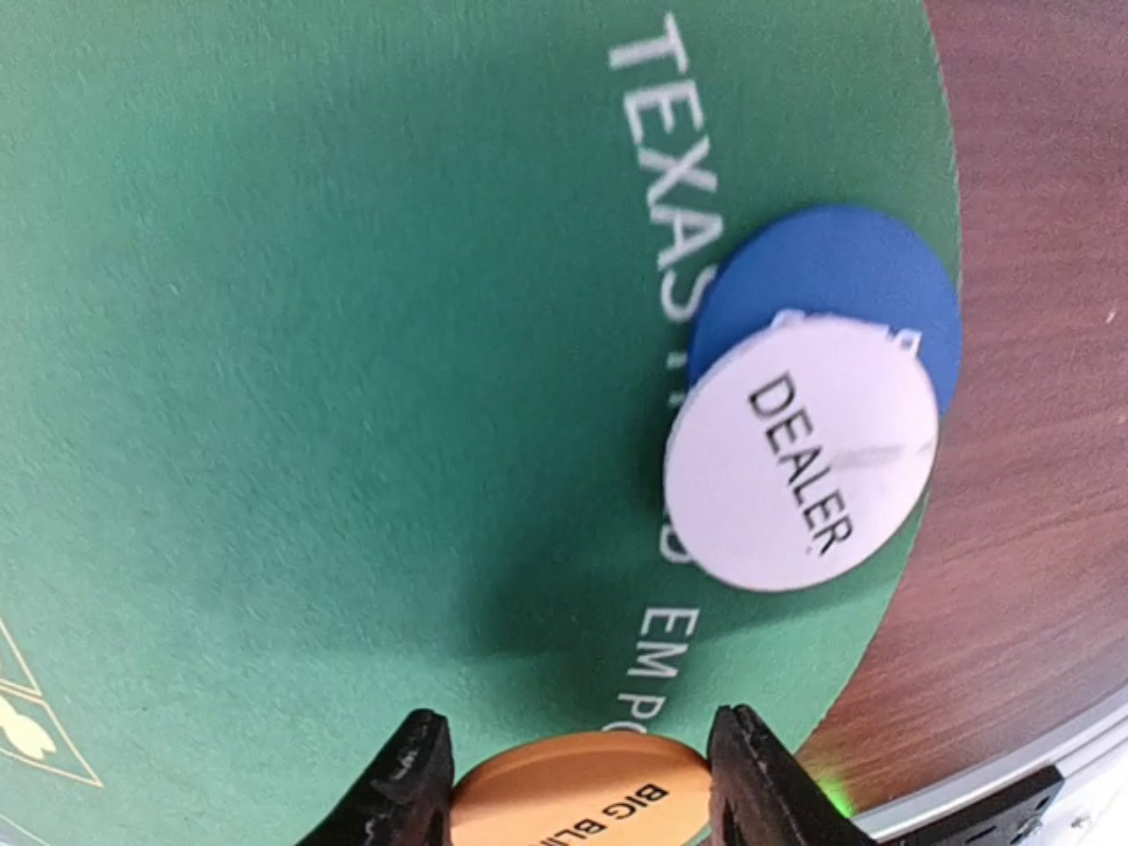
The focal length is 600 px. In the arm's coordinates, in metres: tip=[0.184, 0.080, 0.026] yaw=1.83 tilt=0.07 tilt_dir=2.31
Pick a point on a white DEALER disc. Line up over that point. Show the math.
White DEALER disc: pixel (801, 453)
Spot straight below the gripper: (581, 739)
Gap right in the image ≈ 0.035 m
Gap up in the image ≈ 0.048 m
Image right, in the arm's axes = (cos(yaw), sin(yaw)) = (cos(1.83), sin(1.83)) = (-0.256, 0.967)
Image up, in the arm's axes = (-sin(yaw), cos(yaw)) = (-0.967, -0.256)
Move = gap right × image right + gap up × image up = 0.035 × (-0.256, 0.967) + 0.048 × (-0.967, -0.256) = (-0.055, 0.022) m
Goal = tip + move = (0.184, 0.080) + (-0.055, 0.022) = (0.129, 0.102) m
Length of the move = √((-0.055)² + 0.022²) = 0.059 m
Lined up before the move (within 0.02 m)? 0.059 ≥ 0.02, so no
